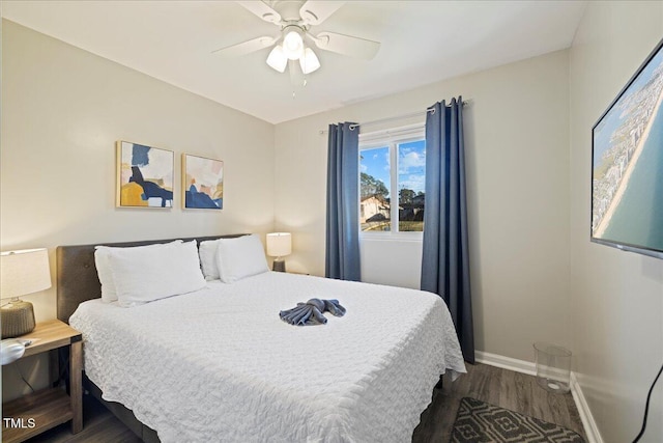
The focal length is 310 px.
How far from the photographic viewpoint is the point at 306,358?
4.60ft

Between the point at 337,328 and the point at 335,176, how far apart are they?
203 cm

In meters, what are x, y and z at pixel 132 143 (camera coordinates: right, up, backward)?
(-1.67, 0.65, -2.61)

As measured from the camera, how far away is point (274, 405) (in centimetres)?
116

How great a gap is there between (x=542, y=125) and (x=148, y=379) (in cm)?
318

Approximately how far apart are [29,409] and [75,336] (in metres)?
0.52

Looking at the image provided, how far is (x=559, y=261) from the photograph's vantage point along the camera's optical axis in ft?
8.05

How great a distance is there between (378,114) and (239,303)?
2326 millimetres

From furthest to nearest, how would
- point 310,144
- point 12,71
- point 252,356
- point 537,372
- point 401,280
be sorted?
point 310,144 > point 401,280 > point 537,372 > point 12,71 > point 252,356

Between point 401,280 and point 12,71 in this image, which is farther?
point 401,280

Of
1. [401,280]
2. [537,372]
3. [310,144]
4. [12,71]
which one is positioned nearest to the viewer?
[12,71]

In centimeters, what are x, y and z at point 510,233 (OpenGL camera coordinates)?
(151, -10, -263)

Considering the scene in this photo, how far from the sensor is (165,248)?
2.48m

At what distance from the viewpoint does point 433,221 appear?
285 centimetres

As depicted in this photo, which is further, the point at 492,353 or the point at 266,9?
the point at 492,353

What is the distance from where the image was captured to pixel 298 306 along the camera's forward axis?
6.57 ft

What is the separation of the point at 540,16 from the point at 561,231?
5.06 feet

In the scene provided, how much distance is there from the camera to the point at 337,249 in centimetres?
346

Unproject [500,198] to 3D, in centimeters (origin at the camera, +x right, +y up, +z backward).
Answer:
(145, 19, -266)

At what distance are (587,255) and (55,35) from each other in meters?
3.89

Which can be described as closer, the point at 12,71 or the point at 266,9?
the point at 266,9

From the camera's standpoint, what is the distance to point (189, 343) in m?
1.56

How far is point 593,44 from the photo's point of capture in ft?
5.97
